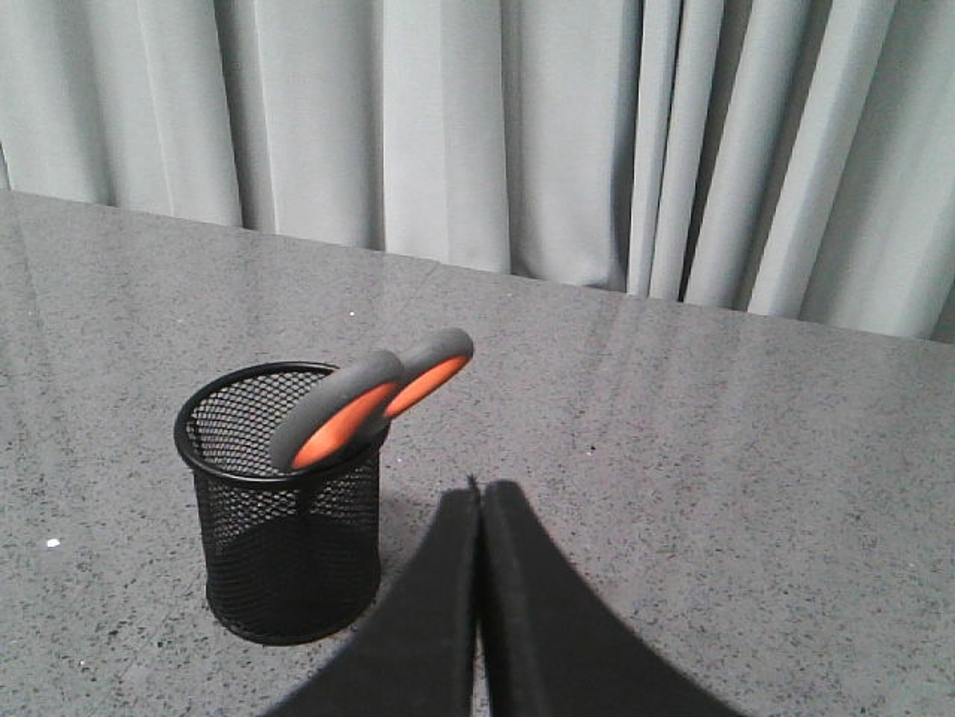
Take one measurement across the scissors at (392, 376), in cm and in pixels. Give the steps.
Actual span ≈ 8.1 cm
Edge pixels: (271, 458), (462, 330)
Span in the image = √((462 − 271)² + (458 − 330)²) = 230 px
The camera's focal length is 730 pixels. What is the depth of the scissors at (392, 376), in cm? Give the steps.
Depth = focal length × actual span / span in the image = 730 × 8.1 / 230 = 25.7 cm
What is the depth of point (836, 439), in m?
0.501
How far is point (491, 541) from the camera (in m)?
0.093
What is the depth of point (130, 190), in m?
0.807
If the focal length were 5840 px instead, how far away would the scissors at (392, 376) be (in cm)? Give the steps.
Depth = focal length × actual span / span in the image = 5840 × 8.1 / 230 = 205.7 cm
